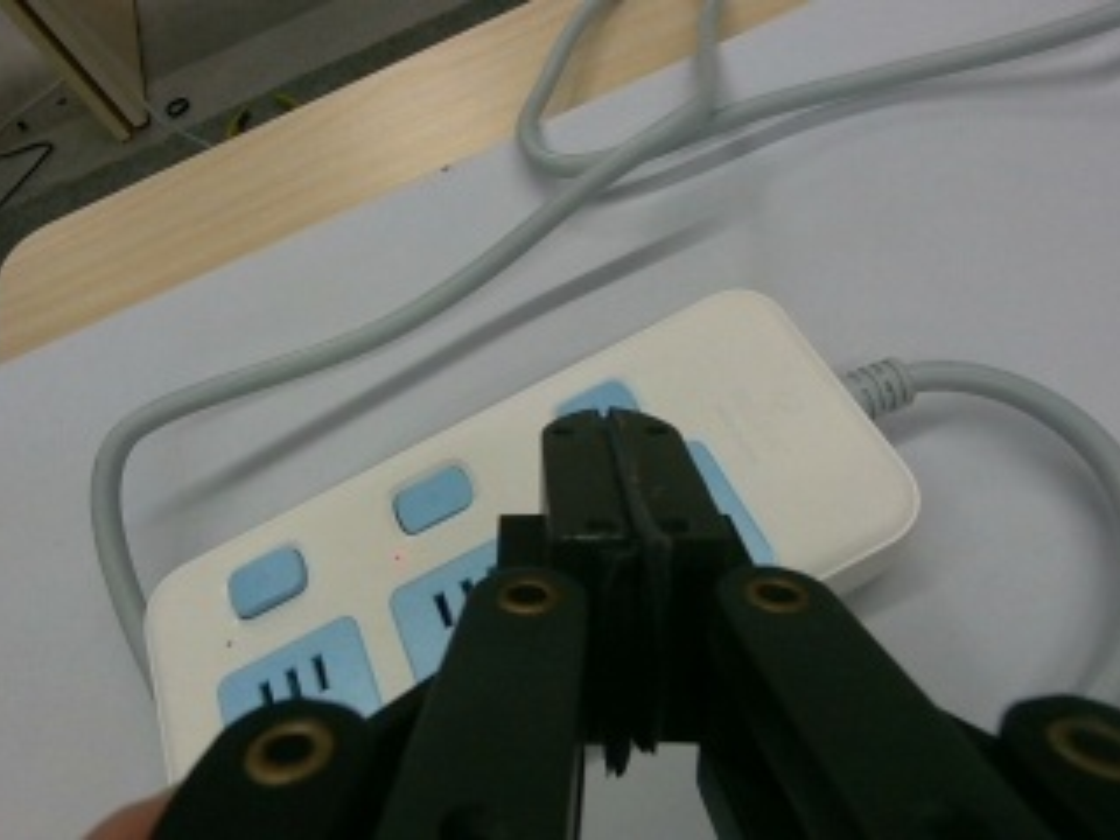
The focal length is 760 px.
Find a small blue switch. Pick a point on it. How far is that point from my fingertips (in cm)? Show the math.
Where the fingertips would meet: at (611, 464), depth ≈ 11.2 cm
Small blue switch: at (267, 582), depth ≈ 17.0 cm
Forward = object depth - fingertip depth = 17.0 - 11.2 = 5.8 cm
Right of the fingertips ≈ -7.2 cm
Down from the fingertips ≈ 3.0 cm
Straight-line distance = √(forward² + right² + down²) = √(5.8² + (-7.2)² + 3.0²) = 9.7 cm
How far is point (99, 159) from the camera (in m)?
1.464
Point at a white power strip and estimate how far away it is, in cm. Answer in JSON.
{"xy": [313, 610], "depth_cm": 16.7}
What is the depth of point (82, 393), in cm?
25.3
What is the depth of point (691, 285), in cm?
22.0
